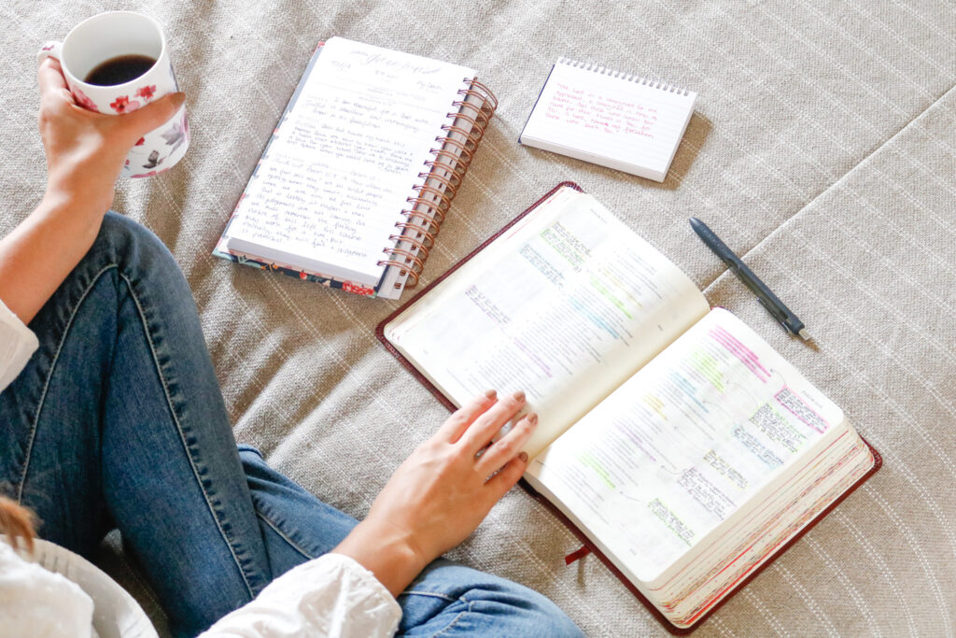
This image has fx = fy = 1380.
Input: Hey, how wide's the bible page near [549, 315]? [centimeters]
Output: roughly 15.9 centimeters
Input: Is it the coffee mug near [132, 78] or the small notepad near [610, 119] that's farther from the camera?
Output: That's the small notepad.
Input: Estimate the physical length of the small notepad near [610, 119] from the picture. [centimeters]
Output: About 12.7 centimeters.
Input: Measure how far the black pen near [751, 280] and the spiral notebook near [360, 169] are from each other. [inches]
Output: The distance is about 13.0 inches.
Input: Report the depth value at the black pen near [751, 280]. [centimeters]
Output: Somewhere near 107.8 centimeters.
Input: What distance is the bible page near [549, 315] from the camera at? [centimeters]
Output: Approximately 107.0 centimeters.
